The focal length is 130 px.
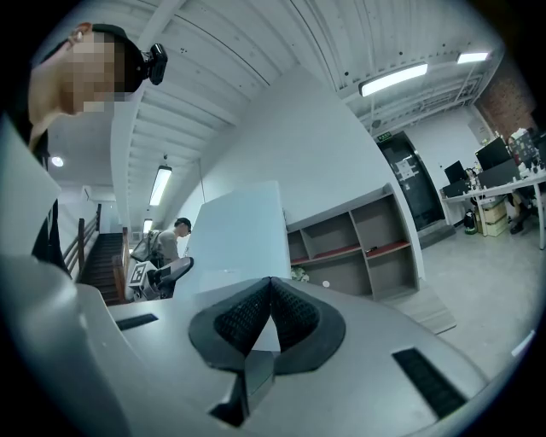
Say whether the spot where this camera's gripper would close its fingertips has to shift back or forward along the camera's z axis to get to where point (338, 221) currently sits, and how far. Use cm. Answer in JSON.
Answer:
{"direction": "forward", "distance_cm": 68.3}

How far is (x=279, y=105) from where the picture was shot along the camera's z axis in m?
1.045

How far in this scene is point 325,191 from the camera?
0.841m

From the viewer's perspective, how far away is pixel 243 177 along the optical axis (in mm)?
1293

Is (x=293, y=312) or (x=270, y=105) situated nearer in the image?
(x=293, y=312)

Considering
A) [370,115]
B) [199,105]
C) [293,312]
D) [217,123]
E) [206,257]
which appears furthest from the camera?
[370,115]

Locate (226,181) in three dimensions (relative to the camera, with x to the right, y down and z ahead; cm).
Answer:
(-55.6, -41.2, 146.3)

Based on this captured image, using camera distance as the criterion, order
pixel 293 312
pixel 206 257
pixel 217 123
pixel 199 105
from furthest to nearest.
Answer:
pixel 217 123 > pixel 199 105 > pixel 206 257 > pixel 293 312

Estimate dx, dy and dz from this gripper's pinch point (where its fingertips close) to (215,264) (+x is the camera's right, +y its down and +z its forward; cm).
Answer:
(-9.9, 3.6, 11.1)

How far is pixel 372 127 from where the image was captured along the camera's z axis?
1852 millimetres

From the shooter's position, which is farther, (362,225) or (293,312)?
(362,225)

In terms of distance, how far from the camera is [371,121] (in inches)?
65.99

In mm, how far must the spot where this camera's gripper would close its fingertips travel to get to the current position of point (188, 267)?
211

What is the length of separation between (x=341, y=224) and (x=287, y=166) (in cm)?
61.7

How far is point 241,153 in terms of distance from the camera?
1.324 m

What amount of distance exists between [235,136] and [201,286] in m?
1.673

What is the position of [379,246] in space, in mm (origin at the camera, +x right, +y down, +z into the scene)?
(644, 185, 640)

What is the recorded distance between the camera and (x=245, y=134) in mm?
1298

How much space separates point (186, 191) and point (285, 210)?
2201mm

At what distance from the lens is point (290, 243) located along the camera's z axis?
0.972 m

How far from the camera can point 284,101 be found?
1012 millimetres

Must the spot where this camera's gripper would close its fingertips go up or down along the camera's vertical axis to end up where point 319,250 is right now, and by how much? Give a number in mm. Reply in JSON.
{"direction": "down", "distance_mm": 191}

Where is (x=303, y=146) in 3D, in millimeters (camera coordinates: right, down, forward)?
(238, -545, 925)

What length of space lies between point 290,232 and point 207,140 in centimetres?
184.3

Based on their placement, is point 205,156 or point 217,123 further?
point 205,156

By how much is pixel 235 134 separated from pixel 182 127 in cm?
74.5

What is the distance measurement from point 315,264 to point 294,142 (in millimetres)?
964
